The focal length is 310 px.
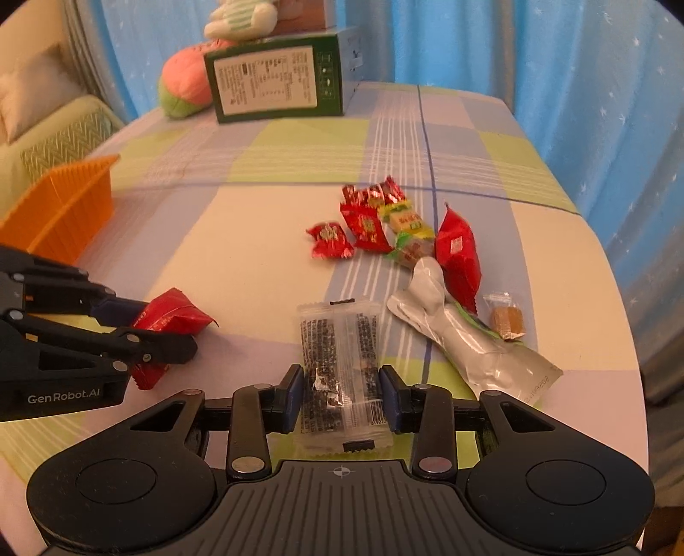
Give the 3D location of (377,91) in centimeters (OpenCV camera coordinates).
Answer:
(6.4, -36.4, 48.6)

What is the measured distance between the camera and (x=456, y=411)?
0.09 metres

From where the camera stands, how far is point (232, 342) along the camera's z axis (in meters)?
0.20

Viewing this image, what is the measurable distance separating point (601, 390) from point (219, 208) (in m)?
0.35

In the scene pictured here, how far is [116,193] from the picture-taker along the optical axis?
34.3 cm

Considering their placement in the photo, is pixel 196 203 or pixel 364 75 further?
pixel 364 75

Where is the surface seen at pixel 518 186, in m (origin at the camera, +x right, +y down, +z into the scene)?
(0.187, -0.115, 0.287)

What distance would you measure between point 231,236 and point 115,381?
181mm

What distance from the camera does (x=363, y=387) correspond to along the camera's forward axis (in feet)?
0.44

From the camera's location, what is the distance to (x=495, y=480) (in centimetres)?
4.9

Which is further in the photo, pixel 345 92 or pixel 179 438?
pixel 345 92

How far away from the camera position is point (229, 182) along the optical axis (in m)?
0.32

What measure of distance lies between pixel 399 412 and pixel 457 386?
91 mm

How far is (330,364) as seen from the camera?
0.14 meters

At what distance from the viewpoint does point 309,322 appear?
15.8 cm

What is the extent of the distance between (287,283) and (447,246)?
113 mm

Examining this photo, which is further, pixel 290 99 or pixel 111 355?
pixel 290 99

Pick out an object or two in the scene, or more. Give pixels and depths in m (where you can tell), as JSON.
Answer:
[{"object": "green box", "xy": [274, 81], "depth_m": 0.373}, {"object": "packet", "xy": [175, 310], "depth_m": 0.169}, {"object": "orange basket", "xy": [64, 205]}, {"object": "silver pouch", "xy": [466, 338], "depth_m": 0.165}]
